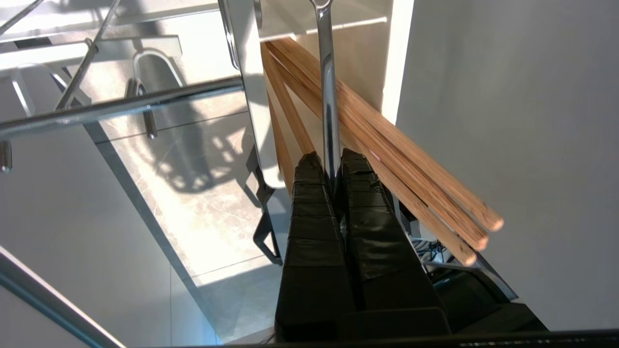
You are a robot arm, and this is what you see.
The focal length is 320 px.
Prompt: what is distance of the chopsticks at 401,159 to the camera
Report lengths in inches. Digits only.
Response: 6.3

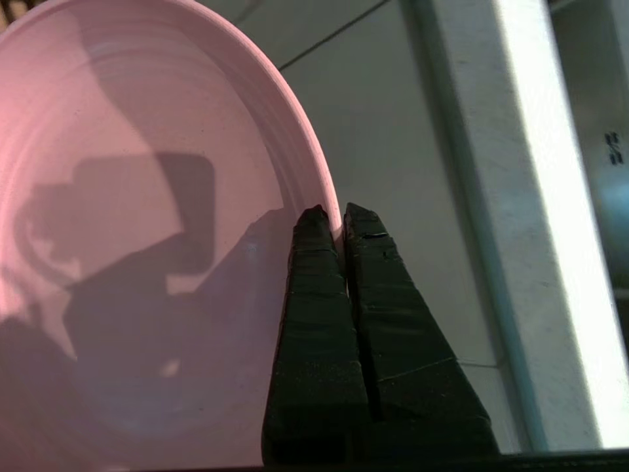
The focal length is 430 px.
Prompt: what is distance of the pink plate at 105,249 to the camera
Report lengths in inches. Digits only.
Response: 7.4

